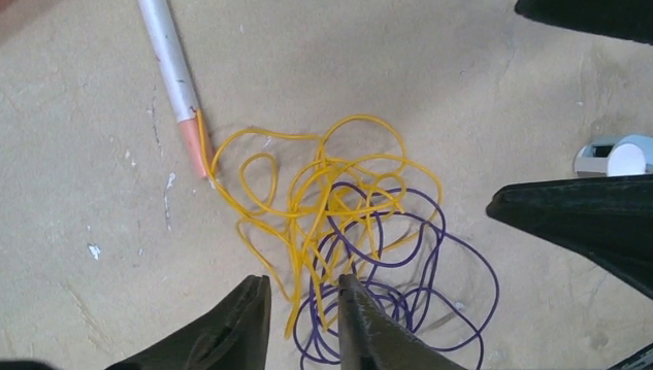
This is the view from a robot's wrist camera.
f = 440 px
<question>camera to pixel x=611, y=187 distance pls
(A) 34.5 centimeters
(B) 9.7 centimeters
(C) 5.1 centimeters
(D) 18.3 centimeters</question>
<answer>B</answer>
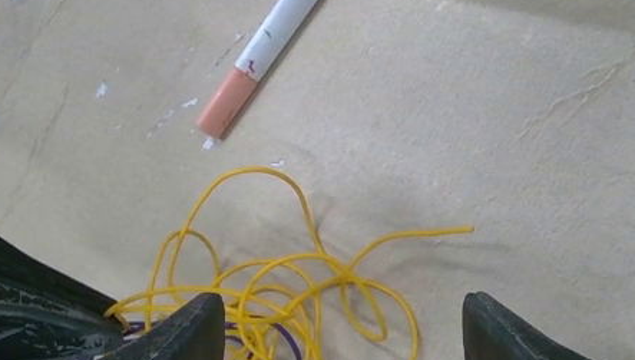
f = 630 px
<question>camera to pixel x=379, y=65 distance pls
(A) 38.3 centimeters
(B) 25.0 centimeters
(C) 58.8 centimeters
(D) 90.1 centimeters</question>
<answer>B</answer>
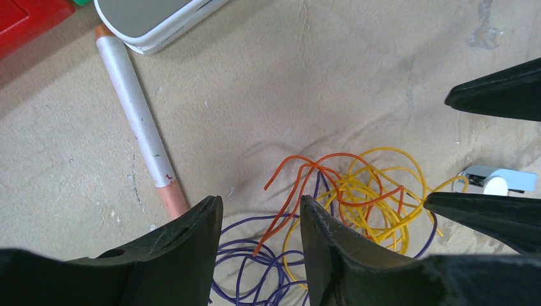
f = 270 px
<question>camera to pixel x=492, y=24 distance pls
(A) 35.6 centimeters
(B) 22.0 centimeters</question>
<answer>B</answer>
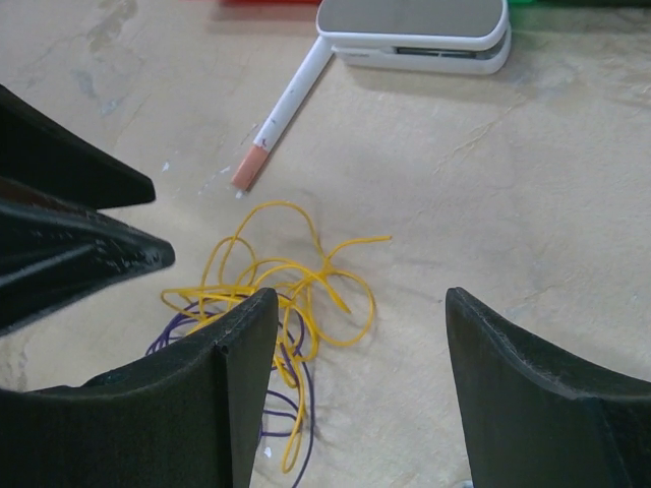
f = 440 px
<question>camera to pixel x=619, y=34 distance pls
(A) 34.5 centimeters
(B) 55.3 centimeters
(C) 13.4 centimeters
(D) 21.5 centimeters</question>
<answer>D</answer>
